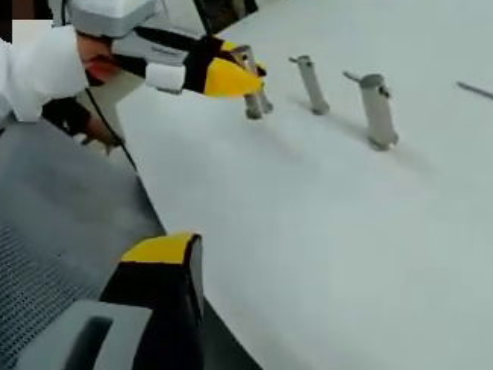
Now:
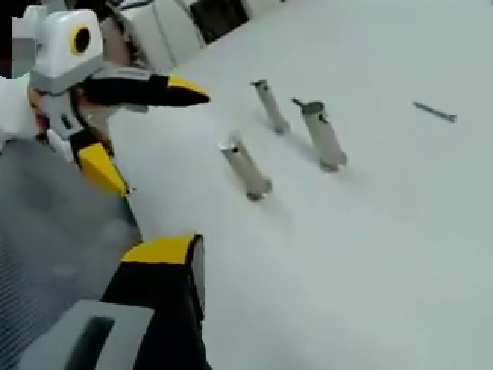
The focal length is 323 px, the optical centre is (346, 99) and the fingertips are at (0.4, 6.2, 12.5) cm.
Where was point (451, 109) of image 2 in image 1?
out of view
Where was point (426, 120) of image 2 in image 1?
[472, 99]
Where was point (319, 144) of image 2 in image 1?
[373, 121]
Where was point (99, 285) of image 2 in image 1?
[101, 281]
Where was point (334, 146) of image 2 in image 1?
[388, 124]
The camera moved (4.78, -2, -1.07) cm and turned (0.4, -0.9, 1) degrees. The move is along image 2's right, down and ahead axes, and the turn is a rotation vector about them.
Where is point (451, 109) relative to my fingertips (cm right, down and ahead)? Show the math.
In image 1: out of view, so can't triangulate
Estimated depth ≈ 30.7 cm
Right of the camera ≈ 10.3 cm
Down from the camera ≈ 1.1 cm
From the fingertips = (right, down, depth) - fingertips = (10.3, 1.1, 30.7) - (0.4, 6.2, 12.5) = (9.9, -5.1, 18.2) cm
Between the fingers? no
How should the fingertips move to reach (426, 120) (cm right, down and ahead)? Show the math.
In image 1: (472, 99)
Lens distortion: too large to triangulate
Estimated depth ≈ 30.5 cm
Right of the camera ≈ 7.7 cm
Down from the camera ≈ 2.1 cm
From the fingertips = (right, down, depth) - fingertips = (7.7, 2.1, 30.5) - (0.4, 6.2, 12.5) = (7.3, -4.1, 18.0) cm
Between the fingers? no
